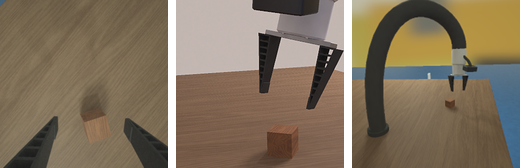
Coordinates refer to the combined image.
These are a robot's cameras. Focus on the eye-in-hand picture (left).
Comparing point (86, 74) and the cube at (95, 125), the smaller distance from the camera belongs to the cube at (95, 125).
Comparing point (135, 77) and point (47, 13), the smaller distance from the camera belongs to point (47, 13).
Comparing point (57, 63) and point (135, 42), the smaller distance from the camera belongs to point (57, 63).
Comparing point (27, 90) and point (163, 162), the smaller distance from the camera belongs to point (163, 162).
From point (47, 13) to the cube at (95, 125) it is 0.19 meters.
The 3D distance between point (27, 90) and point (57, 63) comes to 0.07 meters.
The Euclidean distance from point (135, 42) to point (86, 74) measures 0.11 meters.
